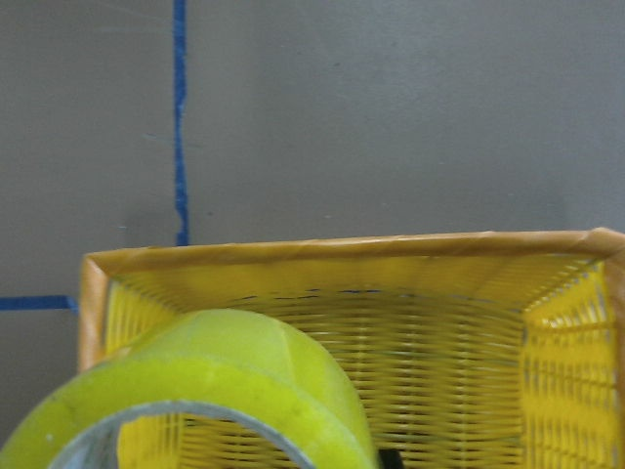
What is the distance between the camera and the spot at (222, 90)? 328 millimetres
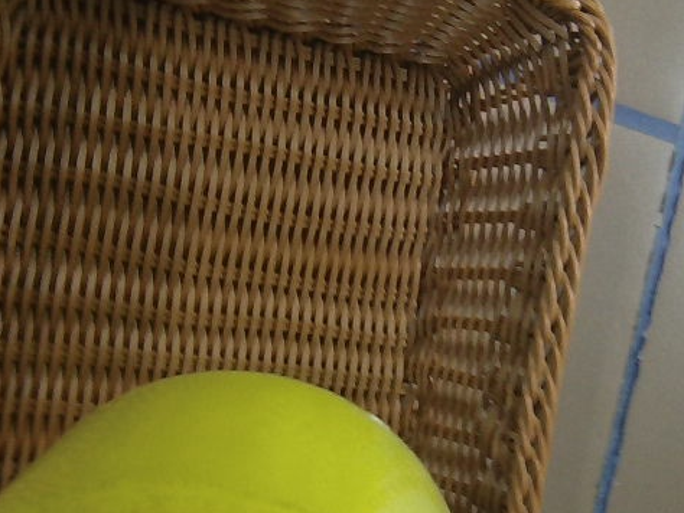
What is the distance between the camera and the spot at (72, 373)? 259 millimetres
